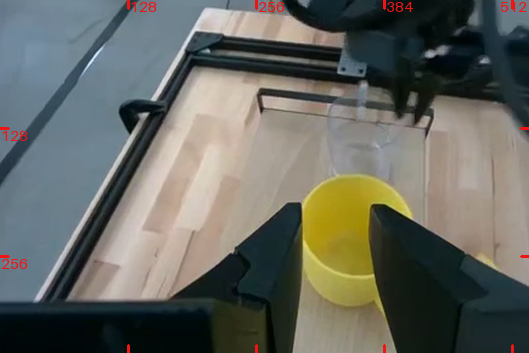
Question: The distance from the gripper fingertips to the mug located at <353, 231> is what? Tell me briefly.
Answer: My estimate: 10.7 inches.

